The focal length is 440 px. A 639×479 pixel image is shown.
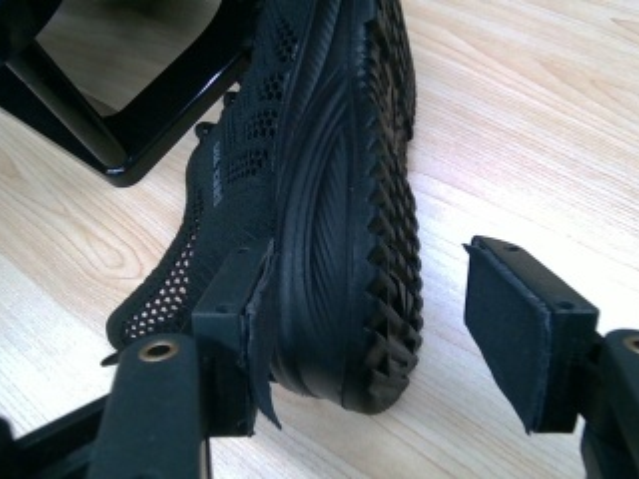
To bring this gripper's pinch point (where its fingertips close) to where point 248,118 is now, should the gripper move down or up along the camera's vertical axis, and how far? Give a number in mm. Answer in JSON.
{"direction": "up", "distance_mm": 55}

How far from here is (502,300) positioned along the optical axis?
8.4 centimetres

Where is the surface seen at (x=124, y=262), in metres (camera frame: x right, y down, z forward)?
(-0.104, 0.012, 0.237)

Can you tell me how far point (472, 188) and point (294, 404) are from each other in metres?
0.14

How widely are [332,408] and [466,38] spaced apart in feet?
0.78

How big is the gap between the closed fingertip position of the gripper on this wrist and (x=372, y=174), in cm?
3.7

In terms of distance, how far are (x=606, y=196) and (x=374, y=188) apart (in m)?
0.15

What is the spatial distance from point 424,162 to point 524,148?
0.06 meters

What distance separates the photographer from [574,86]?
0.25m

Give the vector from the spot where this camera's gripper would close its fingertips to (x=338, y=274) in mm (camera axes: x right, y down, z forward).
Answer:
(-8, 4, 18)

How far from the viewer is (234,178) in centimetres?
16.8

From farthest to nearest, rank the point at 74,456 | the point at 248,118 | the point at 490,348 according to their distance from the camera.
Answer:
the point at 248,118 → the point at 490,348 → the point at 74,456

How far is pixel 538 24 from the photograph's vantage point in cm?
27.2

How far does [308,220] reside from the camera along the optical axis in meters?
0.14

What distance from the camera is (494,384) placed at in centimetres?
18.3

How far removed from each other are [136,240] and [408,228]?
151 millimetres

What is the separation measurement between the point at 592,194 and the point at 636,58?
0.10 meters

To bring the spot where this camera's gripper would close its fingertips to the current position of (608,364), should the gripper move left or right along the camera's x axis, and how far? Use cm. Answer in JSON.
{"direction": "right", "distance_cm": 3.1}

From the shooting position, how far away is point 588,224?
20.8cm

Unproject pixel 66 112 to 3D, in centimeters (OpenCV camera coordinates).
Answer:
(-12.2, -6.2, 21.5)

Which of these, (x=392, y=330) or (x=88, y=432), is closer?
(x=88, y=432)

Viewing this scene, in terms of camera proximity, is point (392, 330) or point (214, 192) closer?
point (392, 330)

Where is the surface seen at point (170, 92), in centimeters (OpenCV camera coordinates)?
(-9.2, -9.1, 27.2)

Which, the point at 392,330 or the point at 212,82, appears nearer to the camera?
the point at 392,330

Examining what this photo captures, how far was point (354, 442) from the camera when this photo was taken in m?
0.18

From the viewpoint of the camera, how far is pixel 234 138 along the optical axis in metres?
0.18

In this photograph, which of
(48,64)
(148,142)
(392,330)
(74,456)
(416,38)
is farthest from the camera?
(416,38)
